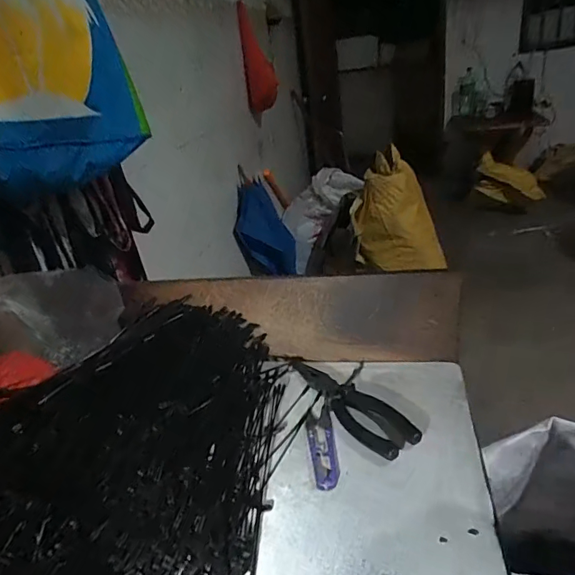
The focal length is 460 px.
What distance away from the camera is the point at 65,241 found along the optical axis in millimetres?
696

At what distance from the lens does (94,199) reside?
74.0cm

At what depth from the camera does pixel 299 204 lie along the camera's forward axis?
227.4cm

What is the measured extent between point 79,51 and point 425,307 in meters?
0.52

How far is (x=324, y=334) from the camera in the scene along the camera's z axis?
21.53 inches

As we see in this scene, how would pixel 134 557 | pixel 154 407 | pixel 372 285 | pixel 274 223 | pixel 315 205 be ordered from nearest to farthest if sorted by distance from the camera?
pixel 134 557 → pixel 154 407 → pixel 372 285 → pixel 274 223 → pixel 315 205

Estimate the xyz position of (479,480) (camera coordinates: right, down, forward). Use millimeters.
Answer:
(159, 160, 382)

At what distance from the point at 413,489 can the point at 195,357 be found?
0.26 m

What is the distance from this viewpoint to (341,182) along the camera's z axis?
2.39 meters

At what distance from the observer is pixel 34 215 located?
0.65m

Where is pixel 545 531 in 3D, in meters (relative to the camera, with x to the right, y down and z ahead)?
(0.447, 0.422, 0.795)

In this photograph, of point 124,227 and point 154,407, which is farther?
point 124,227

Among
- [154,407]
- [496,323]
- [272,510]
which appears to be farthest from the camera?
[496,323]

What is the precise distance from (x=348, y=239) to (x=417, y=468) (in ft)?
5.60

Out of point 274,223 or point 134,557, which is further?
point 274,223

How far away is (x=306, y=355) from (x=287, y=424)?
106mm

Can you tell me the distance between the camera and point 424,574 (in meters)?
0.32

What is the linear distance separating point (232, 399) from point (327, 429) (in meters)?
0.10

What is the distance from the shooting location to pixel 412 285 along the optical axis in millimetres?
499

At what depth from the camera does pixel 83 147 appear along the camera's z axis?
0.58 meters

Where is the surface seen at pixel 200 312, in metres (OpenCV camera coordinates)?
(-0.104, 0.030, 0.553)

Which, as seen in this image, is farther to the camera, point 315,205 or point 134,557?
point 315,205

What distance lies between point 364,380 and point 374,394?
3.3 cm
